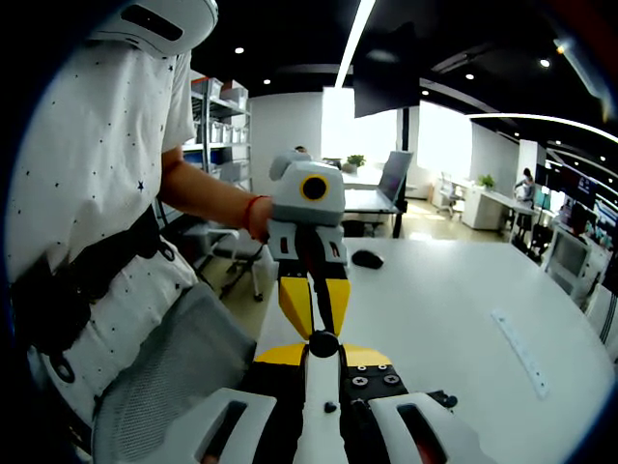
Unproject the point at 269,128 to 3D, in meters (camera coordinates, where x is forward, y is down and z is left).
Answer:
(3.626, -2.459, 1.001)

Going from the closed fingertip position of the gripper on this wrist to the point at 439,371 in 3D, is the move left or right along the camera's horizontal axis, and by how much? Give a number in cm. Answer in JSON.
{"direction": "right", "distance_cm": 21.9}

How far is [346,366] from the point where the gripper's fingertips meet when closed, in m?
0.044

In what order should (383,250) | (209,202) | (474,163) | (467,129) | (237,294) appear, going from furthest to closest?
(474,163), (467,129), (237,294), (383,250), (209,202)

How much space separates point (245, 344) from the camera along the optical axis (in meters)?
0.335

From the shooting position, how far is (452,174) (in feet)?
13.239

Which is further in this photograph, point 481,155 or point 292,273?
point 481,155

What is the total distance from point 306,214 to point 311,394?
0.271m

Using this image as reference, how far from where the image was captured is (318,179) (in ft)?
0.645

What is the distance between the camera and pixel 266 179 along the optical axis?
4.072 m

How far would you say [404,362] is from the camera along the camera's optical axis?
1.020ft

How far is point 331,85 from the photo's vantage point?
10.597ft

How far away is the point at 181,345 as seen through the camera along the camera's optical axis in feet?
0.737

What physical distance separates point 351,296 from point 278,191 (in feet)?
1.155

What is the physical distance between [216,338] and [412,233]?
2.988 meters

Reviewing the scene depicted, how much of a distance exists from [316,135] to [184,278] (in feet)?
13.733

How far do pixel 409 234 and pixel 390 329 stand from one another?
2698mm

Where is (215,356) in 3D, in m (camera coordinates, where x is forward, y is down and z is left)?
(0.277, 0.182, 0.172)

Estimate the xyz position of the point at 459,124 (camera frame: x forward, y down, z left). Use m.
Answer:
(3.469, -3.032, -3.456)

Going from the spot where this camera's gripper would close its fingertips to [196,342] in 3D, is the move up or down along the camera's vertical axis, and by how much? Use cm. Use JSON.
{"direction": "down", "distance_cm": 8.7}

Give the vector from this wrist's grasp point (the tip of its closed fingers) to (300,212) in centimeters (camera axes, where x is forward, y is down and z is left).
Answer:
(8.6, -9.9, 2.3)

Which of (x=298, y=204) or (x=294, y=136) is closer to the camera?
(x=298, y=204)

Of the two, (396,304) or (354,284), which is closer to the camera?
(396,304)

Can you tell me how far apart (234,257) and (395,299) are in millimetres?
1150

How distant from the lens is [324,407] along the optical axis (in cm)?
23.8

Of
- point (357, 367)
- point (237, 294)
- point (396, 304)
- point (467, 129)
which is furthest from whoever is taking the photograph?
point (467, 129)

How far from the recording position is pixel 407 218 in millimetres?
3366
